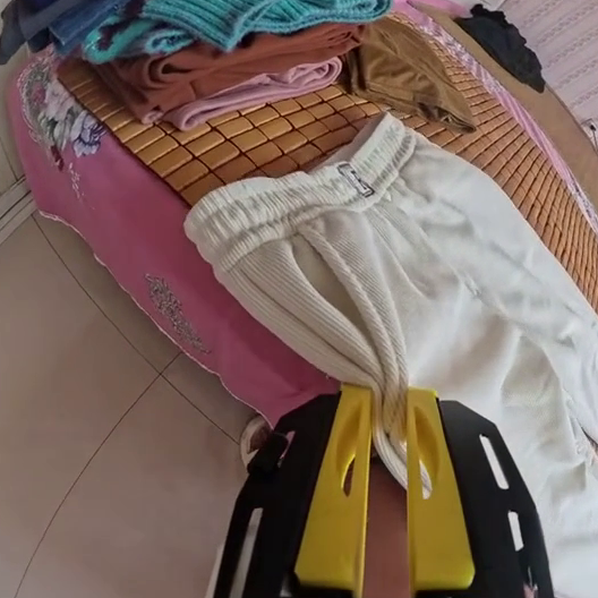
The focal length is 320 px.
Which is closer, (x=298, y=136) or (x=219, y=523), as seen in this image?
(x=298, y=136)

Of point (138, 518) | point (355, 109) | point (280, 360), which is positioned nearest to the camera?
point (280, 360)

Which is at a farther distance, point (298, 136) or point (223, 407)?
point (223, 407)

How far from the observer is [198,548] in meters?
0.588

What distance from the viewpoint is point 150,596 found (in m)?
0.506

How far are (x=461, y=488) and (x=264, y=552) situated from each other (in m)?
0.051

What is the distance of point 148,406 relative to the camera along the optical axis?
695 millimetres

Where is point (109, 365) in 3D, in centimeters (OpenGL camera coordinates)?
(-45.8, -12.5, -70.3)

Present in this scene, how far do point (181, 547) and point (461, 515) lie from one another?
79.7 centimetres

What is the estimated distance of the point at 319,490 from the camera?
7.0 centimetres

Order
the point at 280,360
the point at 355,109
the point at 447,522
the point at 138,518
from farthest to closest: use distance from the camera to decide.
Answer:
the point at 138,518 → the point at 355,109 → the point at 280,360 → the point at 447,522

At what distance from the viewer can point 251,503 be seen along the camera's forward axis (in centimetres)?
6.9

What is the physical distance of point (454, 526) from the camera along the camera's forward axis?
0.172ft

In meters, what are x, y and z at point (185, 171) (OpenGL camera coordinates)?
(-0.116, 0.127, -0.308)

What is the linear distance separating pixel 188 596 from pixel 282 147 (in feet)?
2.911

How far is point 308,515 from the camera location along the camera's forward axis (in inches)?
2.51

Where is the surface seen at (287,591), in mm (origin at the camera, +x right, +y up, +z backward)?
(-7, -58, -47)

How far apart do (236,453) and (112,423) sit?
0.305 m

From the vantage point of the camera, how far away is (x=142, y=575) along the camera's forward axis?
52.7 cm

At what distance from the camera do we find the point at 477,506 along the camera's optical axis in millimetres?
55

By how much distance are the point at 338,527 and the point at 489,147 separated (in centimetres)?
71.9

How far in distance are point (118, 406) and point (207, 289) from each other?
21.93 inches

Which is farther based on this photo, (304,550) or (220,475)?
(220,475)
